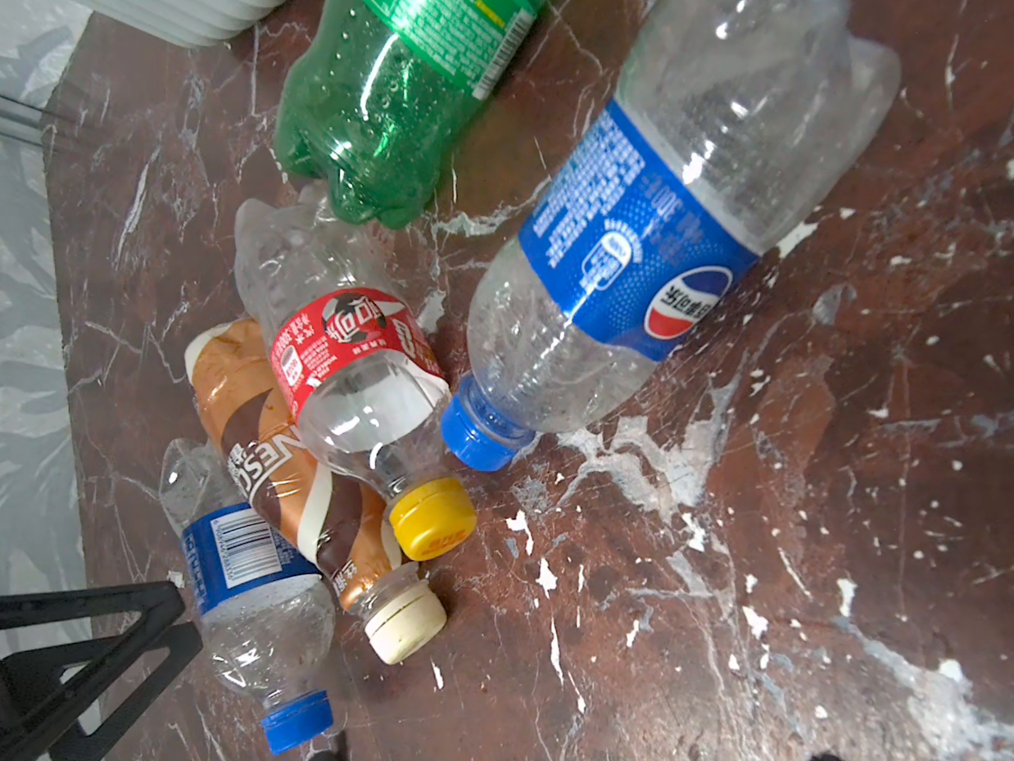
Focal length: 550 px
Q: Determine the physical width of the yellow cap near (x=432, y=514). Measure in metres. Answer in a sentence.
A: The yellow cap near (x=432, y=514) measures 0.029 m across.
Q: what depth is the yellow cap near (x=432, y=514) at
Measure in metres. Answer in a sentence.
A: The camera is separated from the yellow cap near (x=432, y=514) by 0.199 m.
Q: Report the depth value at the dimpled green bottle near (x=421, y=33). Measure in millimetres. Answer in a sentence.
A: The dimpled green bottle near (x=421, y=33) is at a depth of 182 mm.
